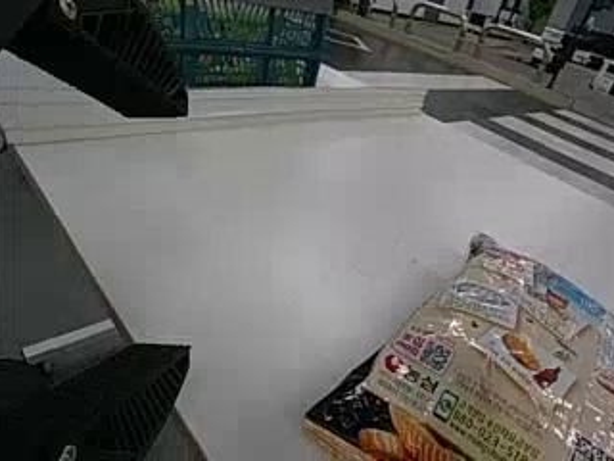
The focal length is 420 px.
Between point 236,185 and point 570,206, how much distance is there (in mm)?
414

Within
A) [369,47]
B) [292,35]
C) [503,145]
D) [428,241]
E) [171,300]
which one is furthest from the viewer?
[369,47]

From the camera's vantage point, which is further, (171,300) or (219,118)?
(219,118)

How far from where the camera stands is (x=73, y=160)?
1.243 ft

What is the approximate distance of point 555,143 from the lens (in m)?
3.82

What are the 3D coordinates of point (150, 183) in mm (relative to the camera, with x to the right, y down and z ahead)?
(-132, -40, 368)

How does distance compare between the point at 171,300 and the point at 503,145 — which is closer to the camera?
the point at 171,300

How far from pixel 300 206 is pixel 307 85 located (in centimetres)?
31.8

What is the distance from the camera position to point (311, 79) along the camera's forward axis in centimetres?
62.4

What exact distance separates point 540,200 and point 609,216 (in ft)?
0.32

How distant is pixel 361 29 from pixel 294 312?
8148 mm

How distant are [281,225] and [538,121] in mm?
4989

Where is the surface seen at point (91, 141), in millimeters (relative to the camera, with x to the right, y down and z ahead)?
(-204, -85, 414)

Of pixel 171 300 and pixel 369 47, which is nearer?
pixel 171 300

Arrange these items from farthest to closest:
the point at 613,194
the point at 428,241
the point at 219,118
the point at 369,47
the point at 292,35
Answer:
the point at 369,47, the point at 613,194, the point at 292,35, the point at 219,118, the point at 428,241

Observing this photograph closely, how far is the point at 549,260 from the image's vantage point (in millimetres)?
377

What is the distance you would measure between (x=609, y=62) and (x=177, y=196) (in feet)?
31.26

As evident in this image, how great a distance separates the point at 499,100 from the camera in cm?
493.7

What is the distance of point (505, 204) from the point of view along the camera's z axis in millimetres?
466

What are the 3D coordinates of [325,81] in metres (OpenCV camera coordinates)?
(0.037, -0.287, 0.800)

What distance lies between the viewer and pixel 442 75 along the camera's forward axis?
5.58m

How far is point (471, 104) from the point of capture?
4366 millimetres

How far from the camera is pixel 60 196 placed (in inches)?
13.06
